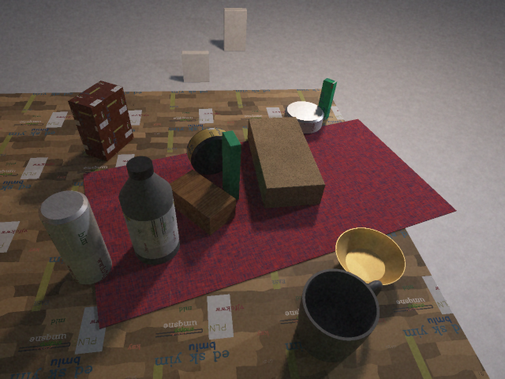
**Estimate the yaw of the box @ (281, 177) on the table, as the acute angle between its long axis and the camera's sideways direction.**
81°.

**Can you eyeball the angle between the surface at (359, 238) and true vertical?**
40°.

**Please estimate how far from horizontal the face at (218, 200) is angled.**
0°.

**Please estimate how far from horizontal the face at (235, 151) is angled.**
90°.

